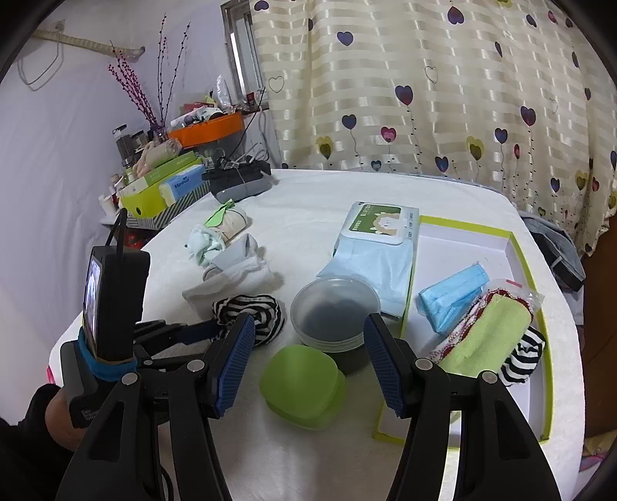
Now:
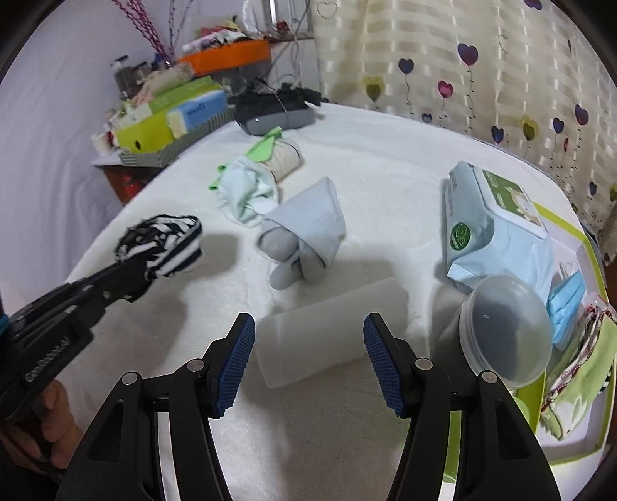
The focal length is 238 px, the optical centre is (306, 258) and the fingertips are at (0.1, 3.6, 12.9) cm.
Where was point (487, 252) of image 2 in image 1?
[334, 264]
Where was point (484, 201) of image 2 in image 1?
[343, 230]
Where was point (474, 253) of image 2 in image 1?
[328, 266]
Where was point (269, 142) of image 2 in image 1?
[221, 212]
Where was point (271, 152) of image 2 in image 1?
[222, 219]
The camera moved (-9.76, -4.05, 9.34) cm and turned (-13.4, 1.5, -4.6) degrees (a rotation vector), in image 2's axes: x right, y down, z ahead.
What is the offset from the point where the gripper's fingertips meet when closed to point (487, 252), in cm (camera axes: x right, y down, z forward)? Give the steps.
Match in image 1: (334, 264)
Lens distortion: too large to triangulate
Depth by eye ≈ 12.3 cm
Right of the camera ≈ 11.8 cm
Down from the camera ≈ -0.4 cm
Offset = (right, down, depth) - fingertips = (11.8, -0.4, 12.3) - (0.1, 3.6, 12.9) = (11.7, -4.0, -0.6) cm
Would closing now pinch that exact spot? no
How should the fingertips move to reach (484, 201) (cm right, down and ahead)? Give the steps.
Match in image 1: (343, 230)
Lens distortion: too large to triangulate
Depth by eye ≈ 13.8 cm
Right of the camera ≈ 13.3 cm
Down from the camera ≈ -4.3 cm
Offset = (right, down, depth) - fingertips = (13.3, -4.3, 13.8) - (0.1, 3.6, 12.9) = (13.2, -7.9, 0.9) cm
Would closing now pinch that exact spot? no
